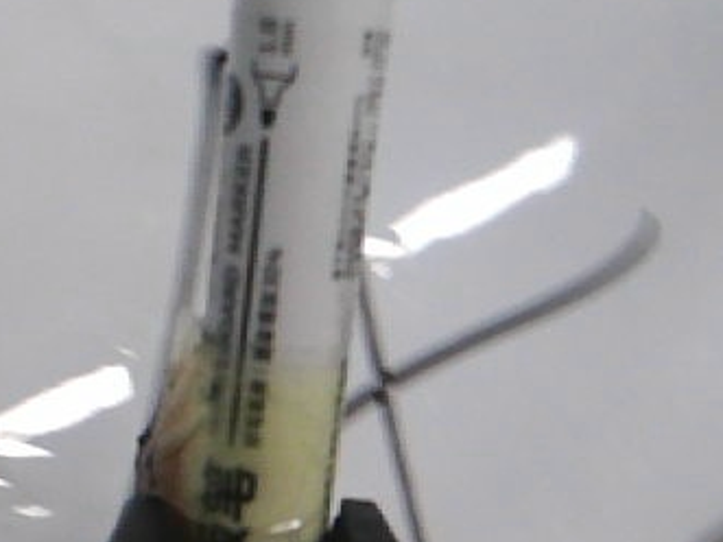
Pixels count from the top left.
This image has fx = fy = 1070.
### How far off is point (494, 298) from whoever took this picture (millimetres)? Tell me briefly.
Maybe 269 mm.

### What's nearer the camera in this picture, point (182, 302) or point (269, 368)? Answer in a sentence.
Pretty sure it's point (269, 368).

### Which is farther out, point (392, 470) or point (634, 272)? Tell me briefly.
Farther: point (634, 272)

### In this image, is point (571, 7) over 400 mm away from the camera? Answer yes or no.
no

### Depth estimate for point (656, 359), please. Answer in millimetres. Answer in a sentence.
That's 299 mm.

